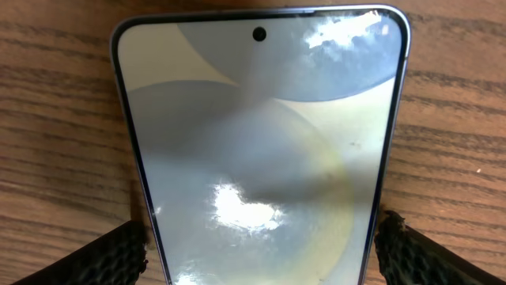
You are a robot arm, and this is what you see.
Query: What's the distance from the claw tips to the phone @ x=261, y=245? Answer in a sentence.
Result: Distance from the claw tips to the phone @ x=261, y=245 is estimated at 6 mm.
